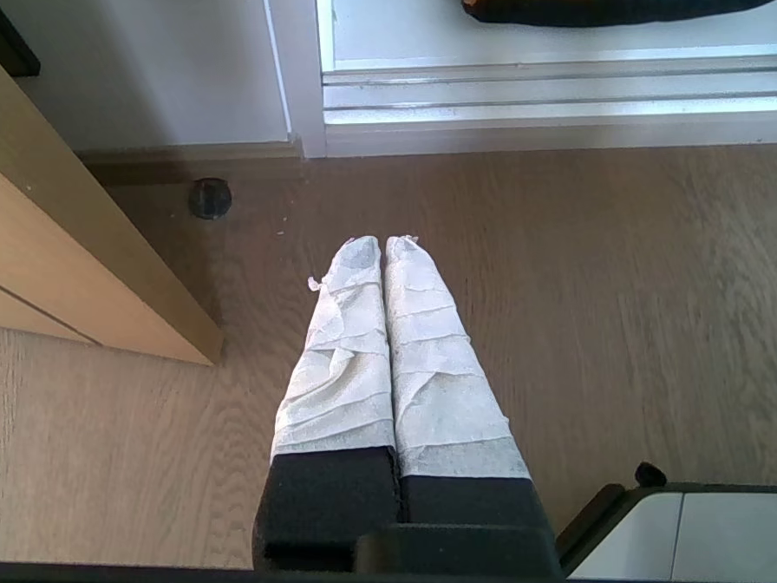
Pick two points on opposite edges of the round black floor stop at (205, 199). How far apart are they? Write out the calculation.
Actual size ≈ 6.2 cm
Edge pixels: (188, 199), (231, 199)
Size in the image = 231 - 188 = 43 px
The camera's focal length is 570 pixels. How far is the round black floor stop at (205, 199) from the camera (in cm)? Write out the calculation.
Distance = focal length * actual size / size in the image = 570 * 6.2 / 43 = 82.2 cm
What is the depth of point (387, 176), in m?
0.83
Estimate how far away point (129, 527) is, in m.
0.68
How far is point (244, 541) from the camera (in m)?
0.67
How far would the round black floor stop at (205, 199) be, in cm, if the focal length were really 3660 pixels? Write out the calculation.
Distance = focal length * actual size / size in the image = 3660 * 6.2 / 43 = 527.7 cm
